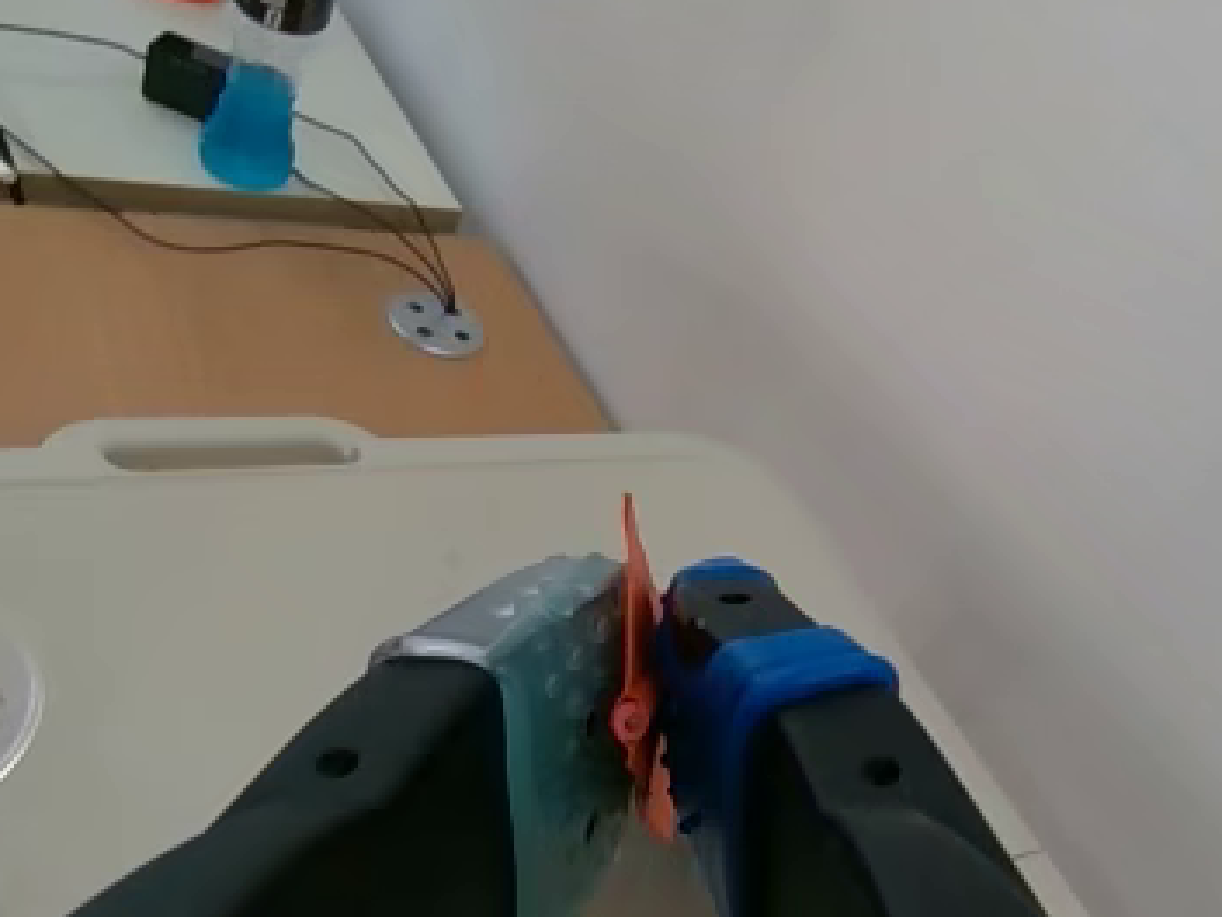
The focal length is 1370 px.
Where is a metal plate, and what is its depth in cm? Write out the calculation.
Position in the image: (439, 328)
Endpoints: (391, 308), (484, 345)
Size in the image = sqrt((484 - 391)^2 + (345 - 308)^2) = 100 px
Physical size: about 7.4 cm
Distance from the camera = focal length * physical size / size in the image = 1370 * 7.4 / 100 = 101.4 cm
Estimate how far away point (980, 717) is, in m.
0.802
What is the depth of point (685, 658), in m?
0.119
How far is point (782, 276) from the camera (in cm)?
88.7
